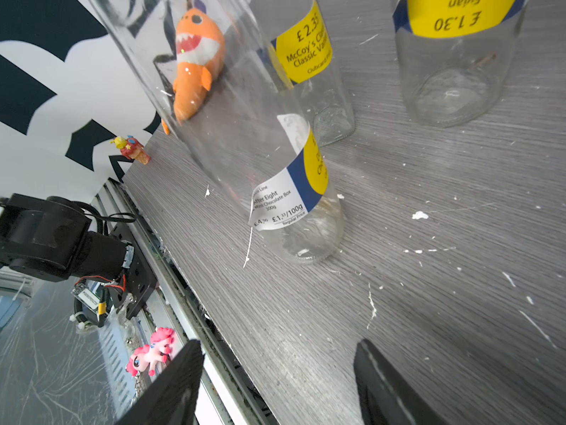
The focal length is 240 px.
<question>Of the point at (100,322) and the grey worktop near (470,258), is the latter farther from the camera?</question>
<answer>Nope</answer>
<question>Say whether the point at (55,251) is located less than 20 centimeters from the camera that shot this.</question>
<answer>Nope</answer>
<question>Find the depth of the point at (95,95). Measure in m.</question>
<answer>0.522</answer>
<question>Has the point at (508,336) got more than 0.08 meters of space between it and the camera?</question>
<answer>Yep</answer>
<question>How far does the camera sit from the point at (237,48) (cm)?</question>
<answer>9.9</answer>
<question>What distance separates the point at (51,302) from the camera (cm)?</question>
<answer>47.1</answer>
